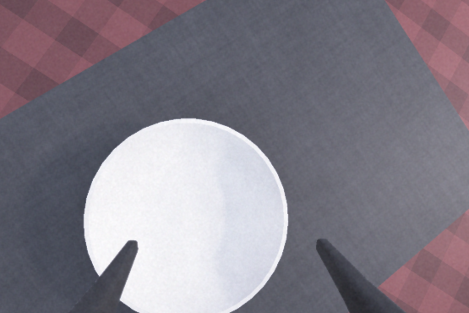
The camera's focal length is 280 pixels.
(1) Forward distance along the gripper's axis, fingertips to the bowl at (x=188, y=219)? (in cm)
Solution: Roughly 10.1 cm ahead of the tips.
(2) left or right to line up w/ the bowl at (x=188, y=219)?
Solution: left
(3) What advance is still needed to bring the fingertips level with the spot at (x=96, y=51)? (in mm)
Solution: The spot at (x=96, y=51): 157 mm.
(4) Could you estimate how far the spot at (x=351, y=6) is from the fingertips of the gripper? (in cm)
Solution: Approximately 27.9 cm.
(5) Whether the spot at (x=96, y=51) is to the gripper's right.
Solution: no
